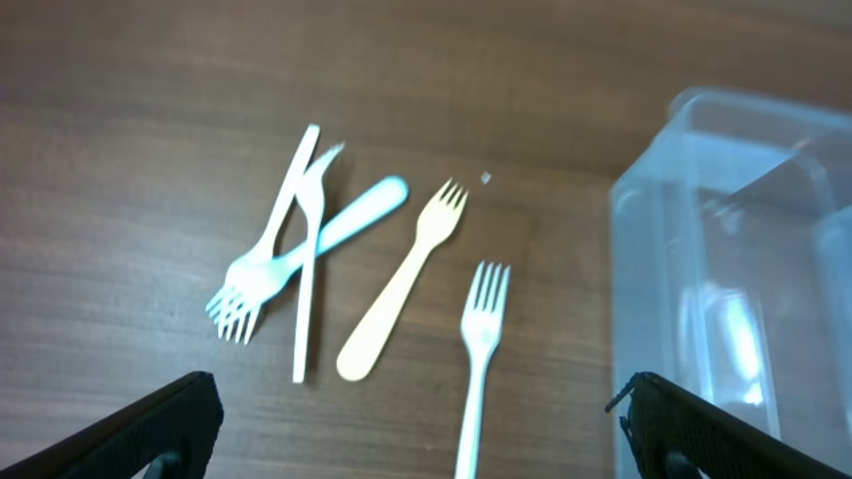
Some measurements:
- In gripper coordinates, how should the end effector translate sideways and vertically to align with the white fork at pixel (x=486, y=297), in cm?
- right: 4.2 centimetres / down: 9.6 centimetres
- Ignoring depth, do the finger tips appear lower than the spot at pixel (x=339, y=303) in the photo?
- yes
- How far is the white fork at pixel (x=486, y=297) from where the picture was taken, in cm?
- 30.3 centimetres
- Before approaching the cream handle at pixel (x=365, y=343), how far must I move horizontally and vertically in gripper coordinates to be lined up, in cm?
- left: 4.0 centimetres / down: 11.1 centimetres
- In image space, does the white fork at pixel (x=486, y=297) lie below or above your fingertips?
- above
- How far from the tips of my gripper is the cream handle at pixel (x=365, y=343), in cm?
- 19.1 centimetres
